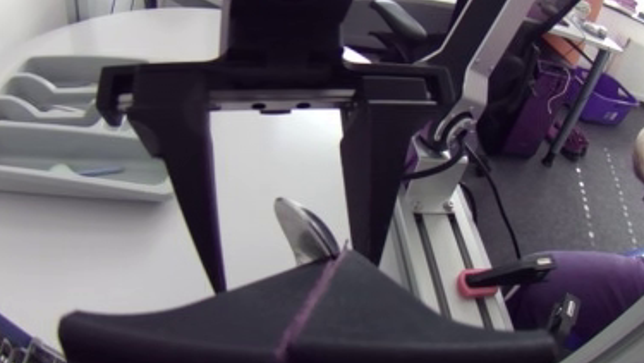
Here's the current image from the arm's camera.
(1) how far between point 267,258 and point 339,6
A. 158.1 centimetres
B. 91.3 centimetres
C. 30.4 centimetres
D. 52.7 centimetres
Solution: C
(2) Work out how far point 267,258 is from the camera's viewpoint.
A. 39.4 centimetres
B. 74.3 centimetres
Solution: A
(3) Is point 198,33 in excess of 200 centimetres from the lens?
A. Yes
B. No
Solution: B
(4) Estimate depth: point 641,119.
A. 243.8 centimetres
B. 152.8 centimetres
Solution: A
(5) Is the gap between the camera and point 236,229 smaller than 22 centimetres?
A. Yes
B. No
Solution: B
